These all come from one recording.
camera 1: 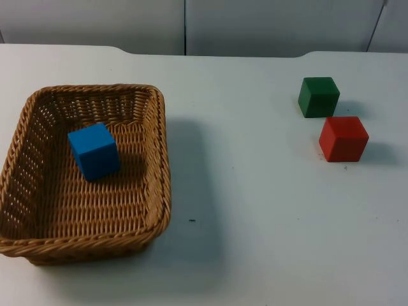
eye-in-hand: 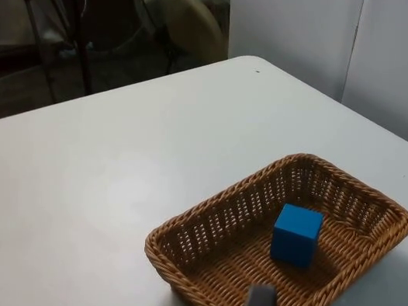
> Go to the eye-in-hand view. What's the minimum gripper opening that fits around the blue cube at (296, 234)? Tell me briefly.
About 0.053 m, judging by the image.
